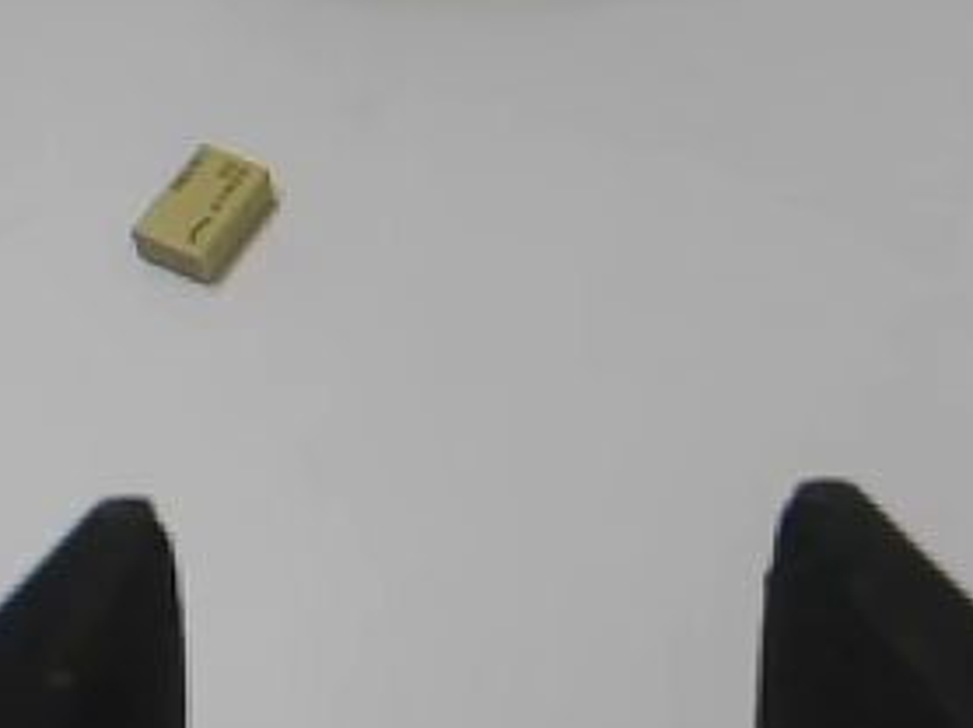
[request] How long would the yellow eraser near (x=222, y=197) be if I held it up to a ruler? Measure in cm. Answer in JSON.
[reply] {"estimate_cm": 3.2}
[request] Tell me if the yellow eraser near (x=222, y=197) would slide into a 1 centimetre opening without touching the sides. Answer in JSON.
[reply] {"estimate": false}
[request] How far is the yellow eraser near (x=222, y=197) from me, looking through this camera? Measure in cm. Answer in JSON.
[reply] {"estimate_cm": 41.3}
